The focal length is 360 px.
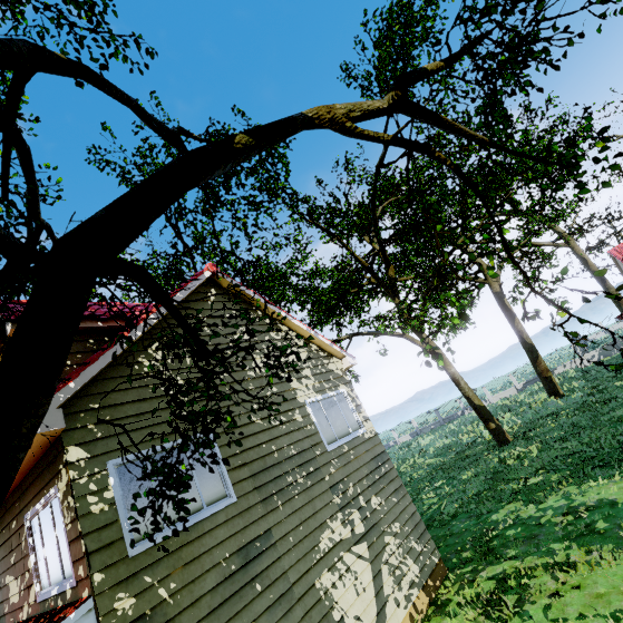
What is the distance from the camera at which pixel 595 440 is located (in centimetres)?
1342

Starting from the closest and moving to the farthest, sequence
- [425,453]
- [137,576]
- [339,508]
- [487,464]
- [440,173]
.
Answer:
[137,576], [339,508], [487,464], [440,173], [425,453]

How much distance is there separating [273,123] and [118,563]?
19.4 ft

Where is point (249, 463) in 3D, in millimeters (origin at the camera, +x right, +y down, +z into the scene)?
(-1288, 3102, 7247)

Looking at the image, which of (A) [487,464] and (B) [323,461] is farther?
(A) [487,464]

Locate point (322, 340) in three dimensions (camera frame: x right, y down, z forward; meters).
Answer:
(0.33, 0.91, 11.21)

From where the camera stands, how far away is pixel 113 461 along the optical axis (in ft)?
18.2

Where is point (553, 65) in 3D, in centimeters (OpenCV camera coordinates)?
(320, -327, 484)

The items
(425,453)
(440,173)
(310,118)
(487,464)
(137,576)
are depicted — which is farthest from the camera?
(425,453)

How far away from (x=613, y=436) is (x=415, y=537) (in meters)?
9.48

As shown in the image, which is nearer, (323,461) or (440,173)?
(323,461)

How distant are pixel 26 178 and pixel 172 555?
22.1 ft

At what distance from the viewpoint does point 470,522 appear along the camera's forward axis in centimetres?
1211

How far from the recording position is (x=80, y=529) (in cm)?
482

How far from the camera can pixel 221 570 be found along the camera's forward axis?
5.76m

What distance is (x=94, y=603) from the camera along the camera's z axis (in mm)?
4519

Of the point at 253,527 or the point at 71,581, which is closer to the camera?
the point at 71,581

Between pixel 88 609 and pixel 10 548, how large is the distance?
403cm

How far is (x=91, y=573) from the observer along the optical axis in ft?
15.2

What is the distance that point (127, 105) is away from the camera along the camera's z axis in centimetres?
509

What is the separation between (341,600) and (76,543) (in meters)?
5.02

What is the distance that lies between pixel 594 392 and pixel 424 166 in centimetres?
1710

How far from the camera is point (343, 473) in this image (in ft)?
29.4
